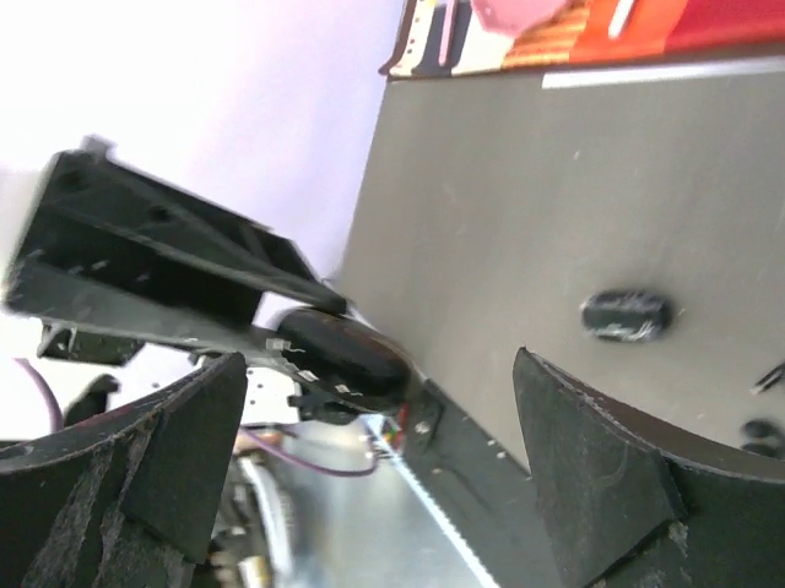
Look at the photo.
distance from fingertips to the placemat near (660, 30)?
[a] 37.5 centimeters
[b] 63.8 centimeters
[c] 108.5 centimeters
a
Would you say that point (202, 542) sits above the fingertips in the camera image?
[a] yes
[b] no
b
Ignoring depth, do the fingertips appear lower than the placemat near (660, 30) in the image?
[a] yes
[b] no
a
